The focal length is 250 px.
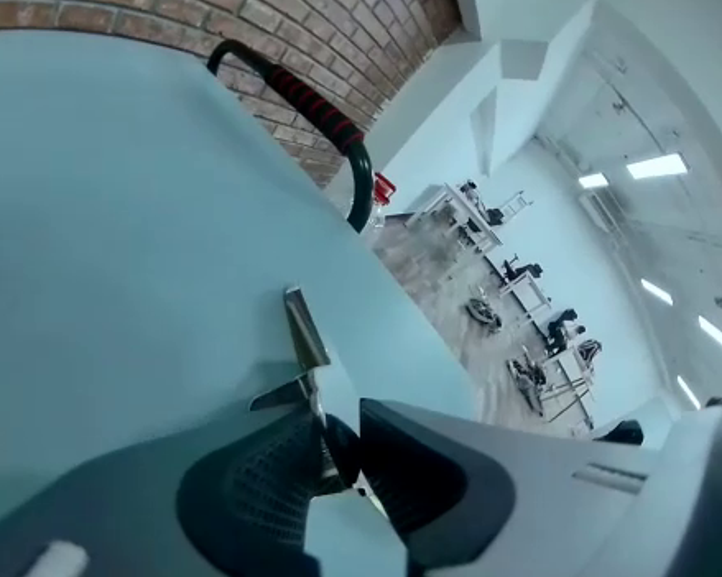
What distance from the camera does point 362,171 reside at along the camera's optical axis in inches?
10.78

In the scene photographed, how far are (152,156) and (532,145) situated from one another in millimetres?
6107

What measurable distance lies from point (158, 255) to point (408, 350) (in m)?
0.207

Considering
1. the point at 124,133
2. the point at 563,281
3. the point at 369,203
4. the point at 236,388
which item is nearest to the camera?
the point at 236,388

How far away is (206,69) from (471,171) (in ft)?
13.984

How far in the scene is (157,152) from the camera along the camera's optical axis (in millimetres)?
150

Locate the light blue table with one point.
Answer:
(28,239)

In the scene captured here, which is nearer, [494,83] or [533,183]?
[494,83]

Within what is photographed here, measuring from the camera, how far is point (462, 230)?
4822 millimetres

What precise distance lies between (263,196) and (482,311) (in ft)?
10.383

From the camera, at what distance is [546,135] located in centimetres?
381.0

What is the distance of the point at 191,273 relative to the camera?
123 mm

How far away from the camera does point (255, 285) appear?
151mm

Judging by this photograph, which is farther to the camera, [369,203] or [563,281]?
[563,281]

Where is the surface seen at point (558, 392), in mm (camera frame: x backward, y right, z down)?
(-3263, 3138, 1643)

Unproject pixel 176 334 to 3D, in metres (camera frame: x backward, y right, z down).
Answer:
(-0.101, -0.089, 0.023)

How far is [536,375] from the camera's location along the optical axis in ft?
10.601

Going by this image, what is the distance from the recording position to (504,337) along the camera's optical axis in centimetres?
329.1
